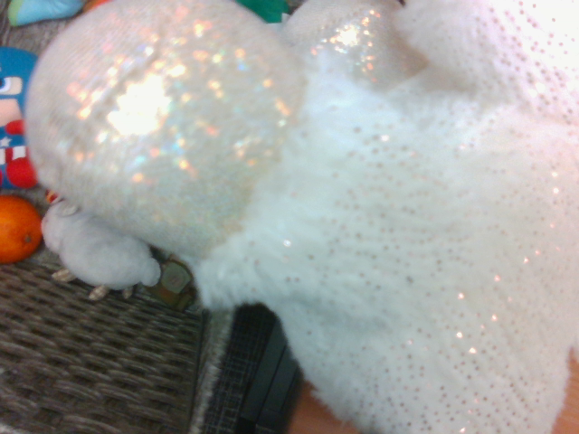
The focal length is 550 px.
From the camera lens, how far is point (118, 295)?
2.093 feet

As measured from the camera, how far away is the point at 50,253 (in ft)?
2.167

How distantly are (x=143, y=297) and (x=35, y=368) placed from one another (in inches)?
9.96

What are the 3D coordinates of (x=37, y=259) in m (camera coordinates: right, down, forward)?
(-0.300, 0.051, 0.659)

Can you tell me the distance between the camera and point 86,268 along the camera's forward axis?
0.592 metres

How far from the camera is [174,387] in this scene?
17.75 inches

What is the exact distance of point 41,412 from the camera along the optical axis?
0.340 metres

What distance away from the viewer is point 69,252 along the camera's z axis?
0.597 meters

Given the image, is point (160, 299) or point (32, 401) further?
point (160, 299)

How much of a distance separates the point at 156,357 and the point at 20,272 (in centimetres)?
21.9

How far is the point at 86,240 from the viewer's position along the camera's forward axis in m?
0.595

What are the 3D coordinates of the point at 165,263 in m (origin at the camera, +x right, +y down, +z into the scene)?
(-0.142, 0.053, 0.628)

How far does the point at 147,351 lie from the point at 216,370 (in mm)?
215

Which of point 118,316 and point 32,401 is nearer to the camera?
point 32,401

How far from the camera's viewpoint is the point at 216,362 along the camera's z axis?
312 mm

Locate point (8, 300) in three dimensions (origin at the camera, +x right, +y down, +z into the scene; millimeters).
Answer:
(-262, 78, 517)

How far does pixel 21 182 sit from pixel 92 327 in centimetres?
21.1

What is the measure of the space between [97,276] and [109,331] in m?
0.092

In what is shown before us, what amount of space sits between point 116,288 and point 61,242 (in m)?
0.078

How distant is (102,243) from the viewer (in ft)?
1.946
